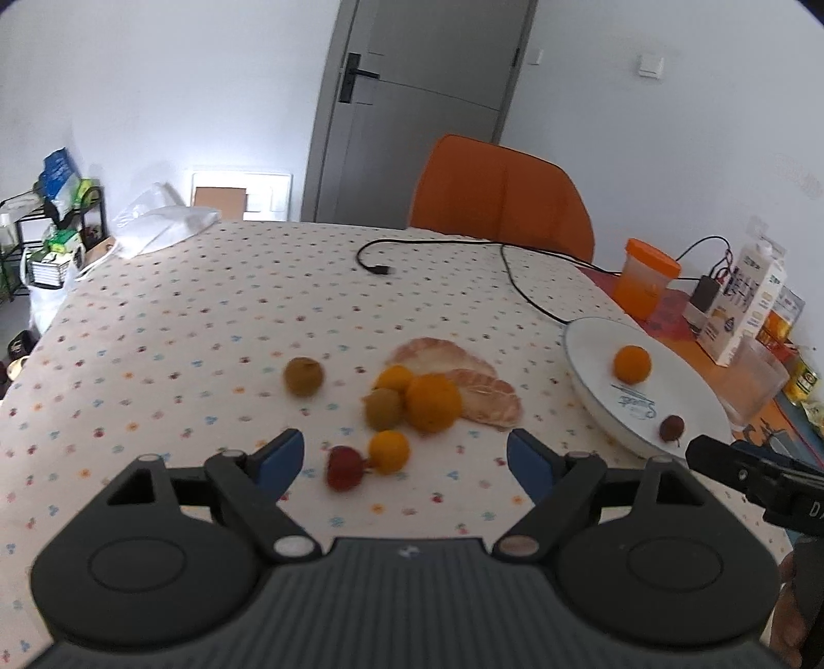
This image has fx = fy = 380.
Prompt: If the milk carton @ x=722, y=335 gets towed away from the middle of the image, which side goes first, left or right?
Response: right

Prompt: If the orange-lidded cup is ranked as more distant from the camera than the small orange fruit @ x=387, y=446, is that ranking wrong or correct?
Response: correct

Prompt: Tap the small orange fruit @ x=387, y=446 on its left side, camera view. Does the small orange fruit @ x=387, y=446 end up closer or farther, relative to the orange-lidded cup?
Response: closer

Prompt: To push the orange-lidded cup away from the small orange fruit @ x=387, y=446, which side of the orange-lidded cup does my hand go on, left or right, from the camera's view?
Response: left

